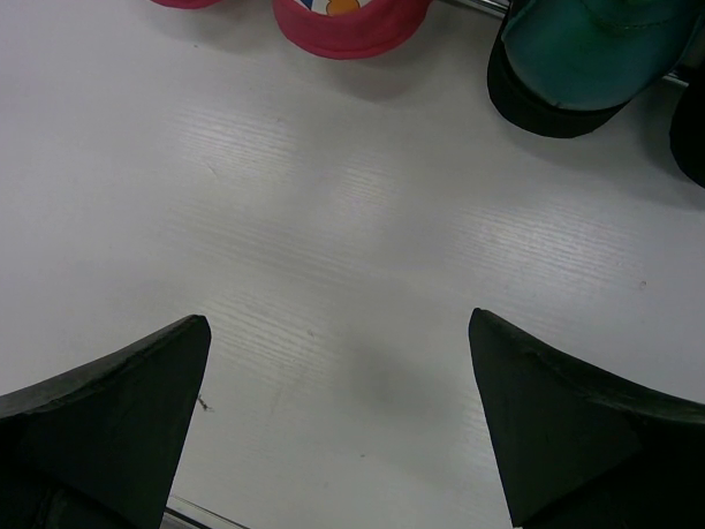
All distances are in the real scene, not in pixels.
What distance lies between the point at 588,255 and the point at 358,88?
17.6 cm

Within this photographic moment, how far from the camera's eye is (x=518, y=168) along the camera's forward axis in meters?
0.278

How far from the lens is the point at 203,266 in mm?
312

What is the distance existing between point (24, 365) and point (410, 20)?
35.5cm

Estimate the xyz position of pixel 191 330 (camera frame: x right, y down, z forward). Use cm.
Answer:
(-4.7, 1.9, 13.3)

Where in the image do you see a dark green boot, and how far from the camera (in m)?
[583, 53], 0.172 m

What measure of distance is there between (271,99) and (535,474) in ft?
0.894

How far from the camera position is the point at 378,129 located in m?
0.291

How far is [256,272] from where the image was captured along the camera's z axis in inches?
12.04

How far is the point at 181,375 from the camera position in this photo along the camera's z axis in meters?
0.125

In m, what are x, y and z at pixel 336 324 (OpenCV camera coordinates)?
(-0.010, 0.039, 0.298)

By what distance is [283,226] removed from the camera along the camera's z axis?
302 mm

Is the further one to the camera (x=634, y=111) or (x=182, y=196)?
(x=182, y=196)

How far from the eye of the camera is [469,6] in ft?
0.917

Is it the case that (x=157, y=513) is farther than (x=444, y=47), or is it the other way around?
(x=444, y=47)

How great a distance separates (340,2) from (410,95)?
0.264 ft

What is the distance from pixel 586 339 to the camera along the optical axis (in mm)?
275

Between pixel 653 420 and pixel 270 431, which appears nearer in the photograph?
pixel 653 420
